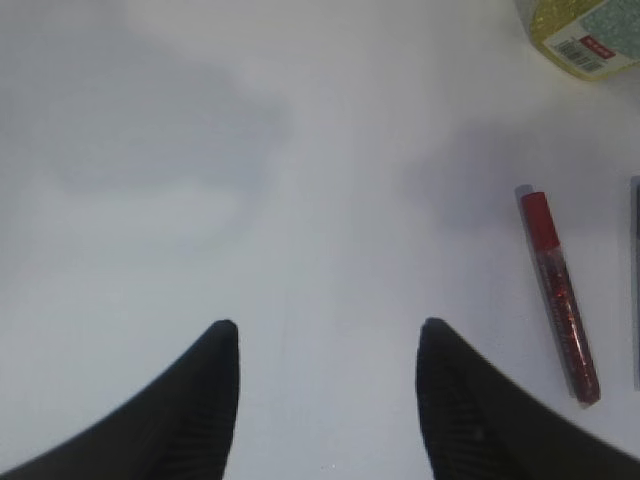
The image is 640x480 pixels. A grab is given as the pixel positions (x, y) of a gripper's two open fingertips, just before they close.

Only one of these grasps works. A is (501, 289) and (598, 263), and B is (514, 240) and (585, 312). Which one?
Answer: A

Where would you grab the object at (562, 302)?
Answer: [[526, 305], [584, 287]]

